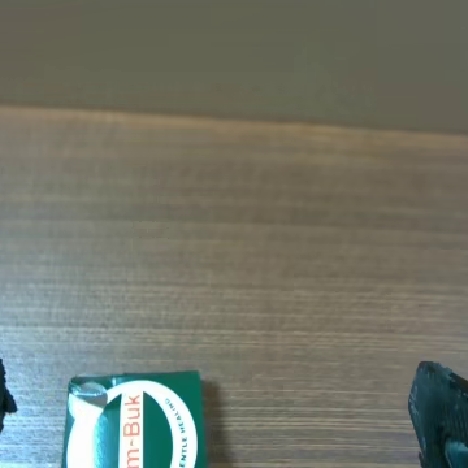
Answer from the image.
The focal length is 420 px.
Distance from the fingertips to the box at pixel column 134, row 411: 4.3 inches.
